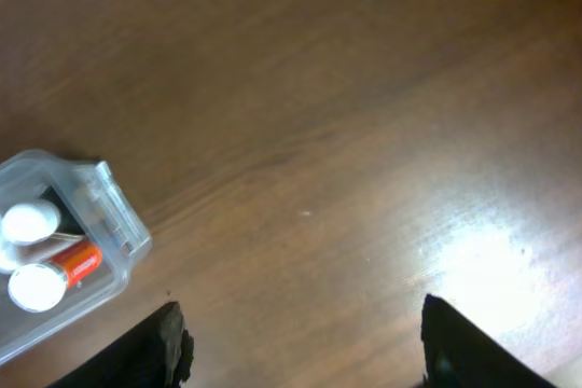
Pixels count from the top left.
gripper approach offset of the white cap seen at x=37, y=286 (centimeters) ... 11.7
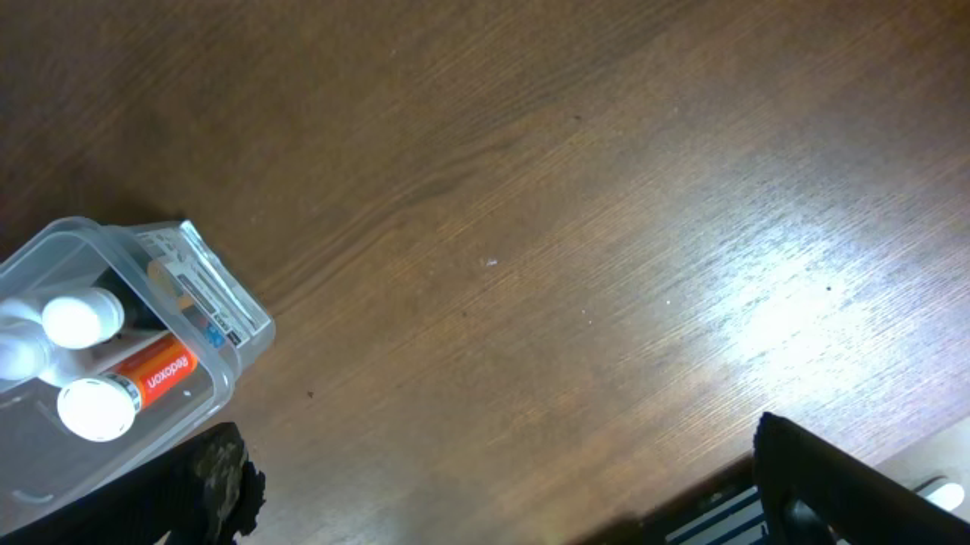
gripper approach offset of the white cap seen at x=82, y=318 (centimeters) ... 14.6
